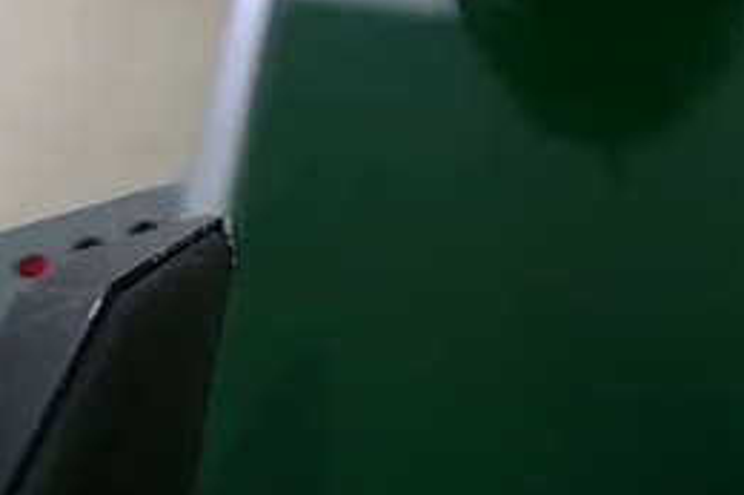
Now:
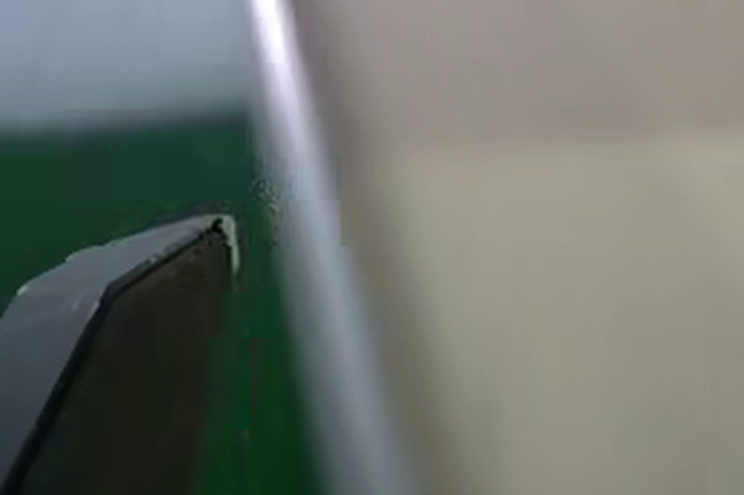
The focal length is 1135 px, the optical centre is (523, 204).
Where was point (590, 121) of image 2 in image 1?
out of view
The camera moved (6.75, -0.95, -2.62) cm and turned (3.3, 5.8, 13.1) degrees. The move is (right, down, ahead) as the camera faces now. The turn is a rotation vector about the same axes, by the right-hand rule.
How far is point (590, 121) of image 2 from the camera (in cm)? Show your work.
Match in image 1: out of view, so can't triangulate
Depth ≈ 30.6 cm
